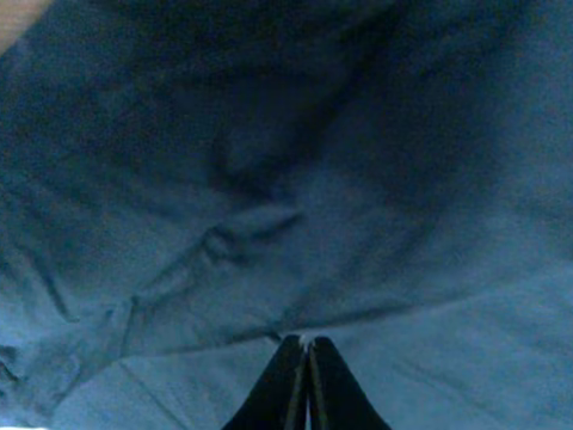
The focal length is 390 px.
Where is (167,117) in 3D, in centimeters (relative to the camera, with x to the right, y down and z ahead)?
(-6.9, -5.7, 23.0)

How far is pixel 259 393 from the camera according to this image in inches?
2.54

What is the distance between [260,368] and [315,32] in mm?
187

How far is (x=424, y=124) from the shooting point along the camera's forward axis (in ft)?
0.542

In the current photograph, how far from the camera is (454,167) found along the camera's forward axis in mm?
161

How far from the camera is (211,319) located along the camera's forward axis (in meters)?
0.241

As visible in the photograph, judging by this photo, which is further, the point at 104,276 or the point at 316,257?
the point at 104,276

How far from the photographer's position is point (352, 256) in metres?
0.191

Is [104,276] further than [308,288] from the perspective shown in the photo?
Yes

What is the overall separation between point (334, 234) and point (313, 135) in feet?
0.164

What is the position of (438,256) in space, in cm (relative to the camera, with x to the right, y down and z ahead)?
(6.9, 1.8, 17.1)

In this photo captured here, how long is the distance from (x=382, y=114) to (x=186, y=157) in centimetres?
11.4

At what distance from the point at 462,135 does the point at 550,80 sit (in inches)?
1.42

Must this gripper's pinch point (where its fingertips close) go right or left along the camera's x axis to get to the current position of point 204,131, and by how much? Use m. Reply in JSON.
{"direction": "left", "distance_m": 0.050}

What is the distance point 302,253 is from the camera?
0.204 m

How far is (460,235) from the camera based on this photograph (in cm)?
16.5

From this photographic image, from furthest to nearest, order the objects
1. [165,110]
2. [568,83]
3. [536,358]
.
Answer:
1. [165,110]
2. [536,358]
3. [568,83]

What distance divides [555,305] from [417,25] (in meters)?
0.127

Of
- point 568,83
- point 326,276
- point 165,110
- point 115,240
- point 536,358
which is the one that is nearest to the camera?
point 568,83

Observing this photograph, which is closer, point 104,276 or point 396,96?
point 396,96

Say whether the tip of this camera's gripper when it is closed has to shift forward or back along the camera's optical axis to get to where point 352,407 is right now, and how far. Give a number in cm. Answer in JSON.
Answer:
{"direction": "back", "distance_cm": 3.6}

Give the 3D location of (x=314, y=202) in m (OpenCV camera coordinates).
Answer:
(0.014, -0.006, 0.194)

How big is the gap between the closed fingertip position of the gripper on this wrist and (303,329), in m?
0.121

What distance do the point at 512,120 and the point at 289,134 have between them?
9.8 centimetres

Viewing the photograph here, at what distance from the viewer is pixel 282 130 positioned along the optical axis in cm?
19.3

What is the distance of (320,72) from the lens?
0.586ft

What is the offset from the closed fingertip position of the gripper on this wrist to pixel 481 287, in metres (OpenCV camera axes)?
(0.080, -0.003, 0.069)
